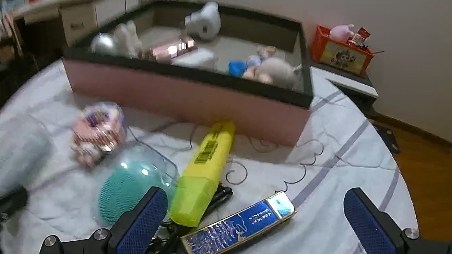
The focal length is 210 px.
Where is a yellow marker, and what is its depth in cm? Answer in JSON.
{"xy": [198, 181], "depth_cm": 12.6}
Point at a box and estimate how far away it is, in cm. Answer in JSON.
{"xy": [264, 112], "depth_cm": 17.4}
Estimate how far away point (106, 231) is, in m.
0.06
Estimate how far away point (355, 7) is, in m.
1.00
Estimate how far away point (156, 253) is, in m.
0.10
